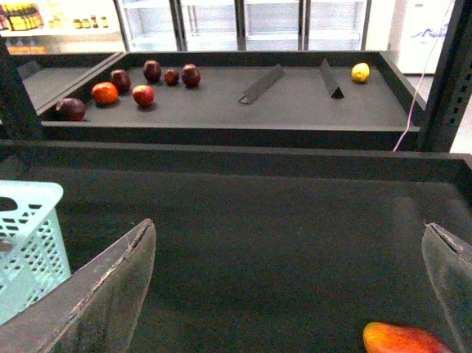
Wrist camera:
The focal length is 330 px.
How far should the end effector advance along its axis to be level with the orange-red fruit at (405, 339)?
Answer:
about 178 millimeters
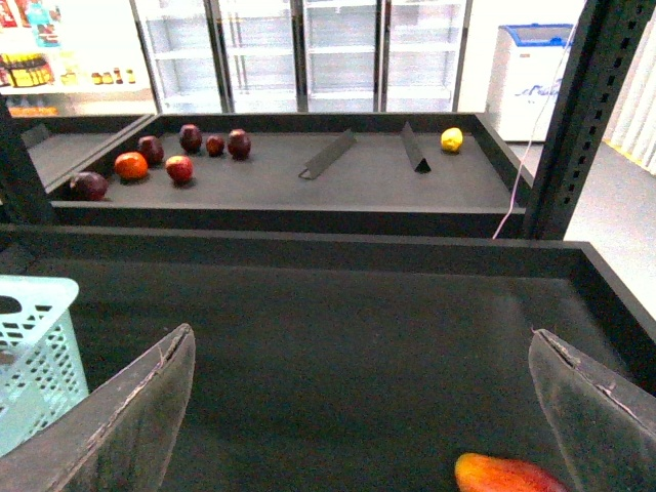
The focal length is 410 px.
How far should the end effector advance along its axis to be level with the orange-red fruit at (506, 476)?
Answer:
about 178 millimeters
